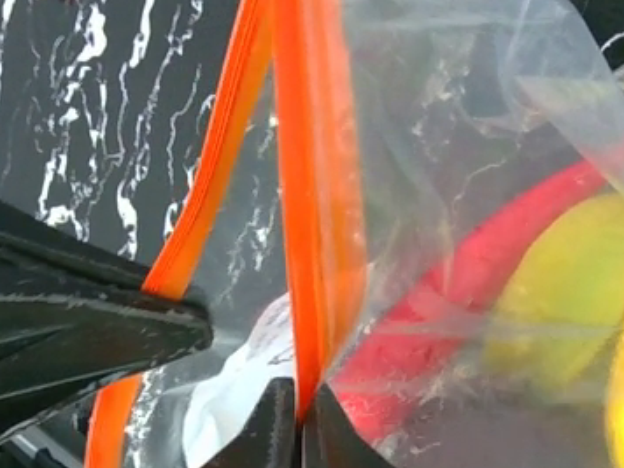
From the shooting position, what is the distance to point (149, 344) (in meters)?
0.176

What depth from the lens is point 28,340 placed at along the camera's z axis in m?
0.161

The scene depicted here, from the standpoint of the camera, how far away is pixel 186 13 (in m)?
0.479

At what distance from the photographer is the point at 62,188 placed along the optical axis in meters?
0.545

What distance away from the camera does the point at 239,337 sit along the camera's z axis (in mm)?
432

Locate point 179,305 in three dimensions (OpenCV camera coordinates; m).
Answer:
(-0.036, 0.019, 0.183)

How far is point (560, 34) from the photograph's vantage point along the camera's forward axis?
0.333m

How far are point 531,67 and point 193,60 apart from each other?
0.766 ft

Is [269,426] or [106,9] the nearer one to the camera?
[269,426]

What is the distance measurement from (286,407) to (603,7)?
28.1cm

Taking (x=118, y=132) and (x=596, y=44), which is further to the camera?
(x=118, y=132)

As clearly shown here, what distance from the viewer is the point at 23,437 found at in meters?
0.553

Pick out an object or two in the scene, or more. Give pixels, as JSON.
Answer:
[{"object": "zipper", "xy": [309, 141]}]

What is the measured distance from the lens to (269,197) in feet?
1.402

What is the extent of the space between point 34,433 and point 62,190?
201mm

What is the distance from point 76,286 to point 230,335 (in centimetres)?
27.8

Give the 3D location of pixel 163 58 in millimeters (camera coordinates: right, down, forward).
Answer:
(-103, -120, 489)

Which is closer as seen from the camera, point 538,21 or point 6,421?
point 6,421
